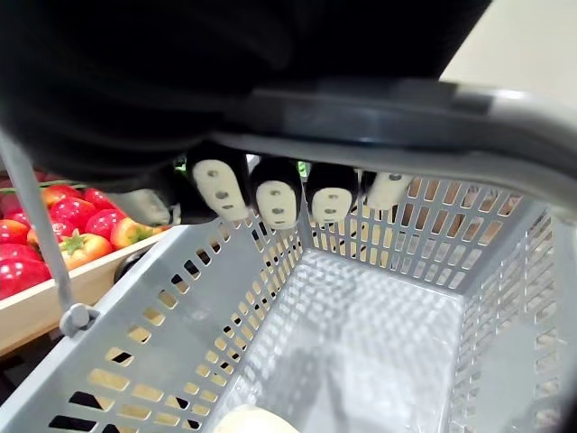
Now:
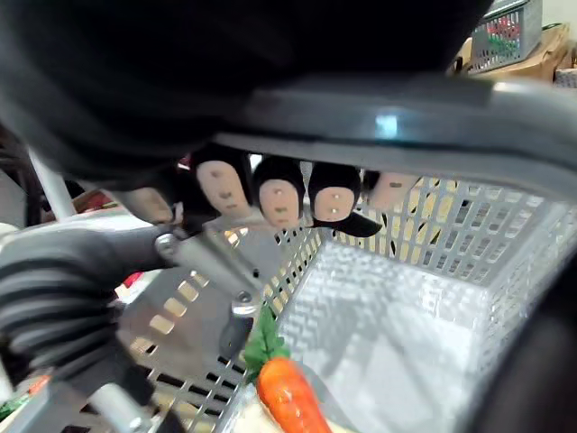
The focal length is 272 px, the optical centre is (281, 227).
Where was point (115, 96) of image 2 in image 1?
on the gripper
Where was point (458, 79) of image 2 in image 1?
on the gripper
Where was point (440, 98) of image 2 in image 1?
on the gripper
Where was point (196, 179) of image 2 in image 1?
on the gripper
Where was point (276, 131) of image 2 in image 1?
on the gripper
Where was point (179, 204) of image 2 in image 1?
on the gripper
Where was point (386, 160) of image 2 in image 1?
on the gripper
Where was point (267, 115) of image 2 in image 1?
on the gripper
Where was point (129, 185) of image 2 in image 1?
on the gripper
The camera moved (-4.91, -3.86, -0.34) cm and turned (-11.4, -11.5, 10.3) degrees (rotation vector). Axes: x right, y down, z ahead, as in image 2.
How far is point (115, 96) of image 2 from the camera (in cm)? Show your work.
Same point in image 1: it moves with the camera, so can't triangulate
Depth by eye ≈ 4.9 cm
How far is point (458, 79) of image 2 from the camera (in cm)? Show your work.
Same point in image 1: it moves with the camera, so can't triangulate
Depth by eye ≈ 4.9 cm
